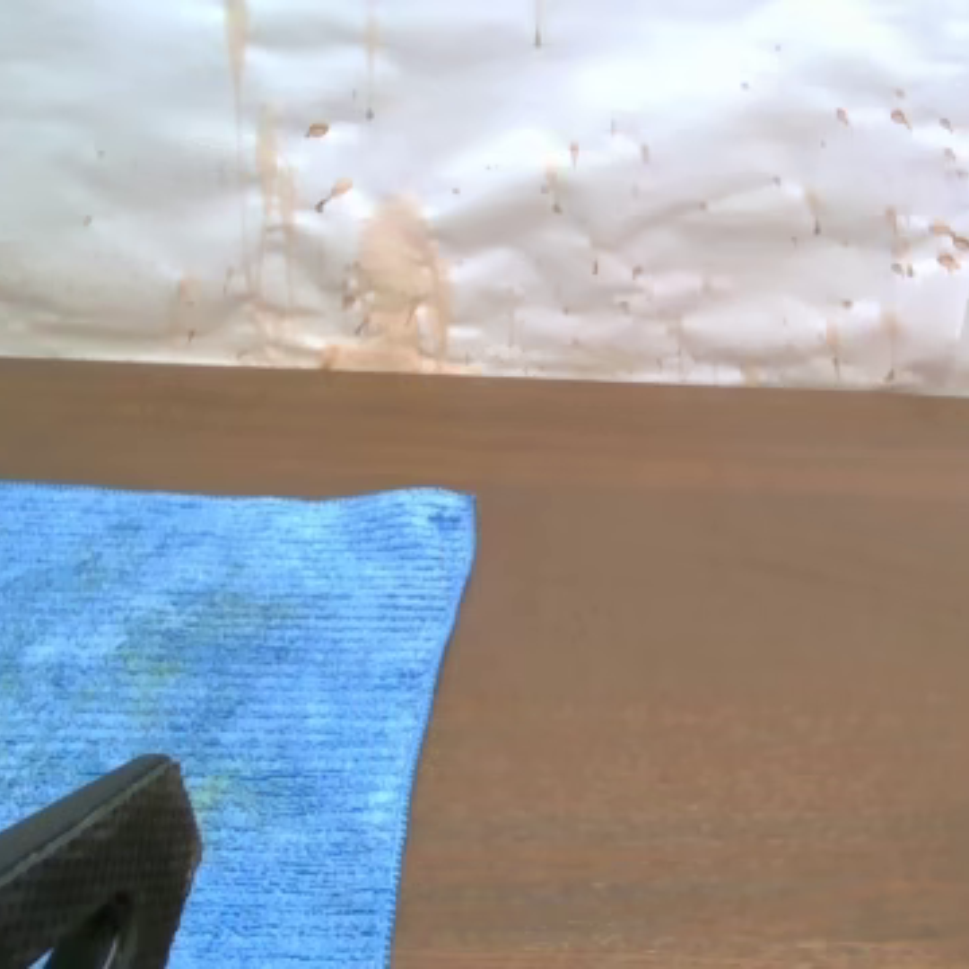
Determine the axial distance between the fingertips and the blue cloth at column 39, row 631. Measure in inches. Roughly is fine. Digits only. 8
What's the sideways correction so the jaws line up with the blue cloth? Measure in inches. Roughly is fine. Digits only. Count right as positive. -10
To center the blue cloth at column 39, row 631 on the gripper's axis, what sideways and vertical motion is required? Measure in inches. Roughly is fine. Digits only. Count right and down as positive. (-10, 5)
